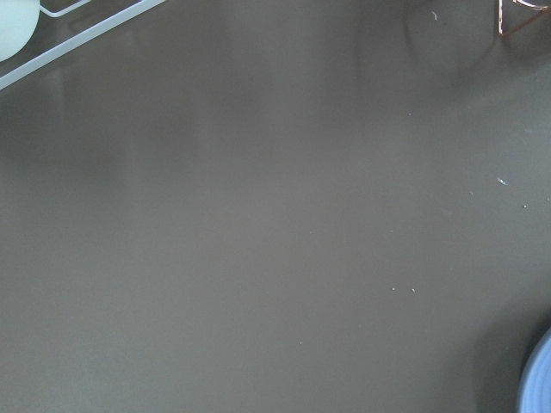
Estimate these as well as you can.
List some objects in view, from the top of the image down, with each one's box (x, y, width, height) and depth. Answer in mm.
white wire rack: [0, 0, 166, 90]; 338 mm
blue bowl: [517, 330, 34, 83]; 352 mm

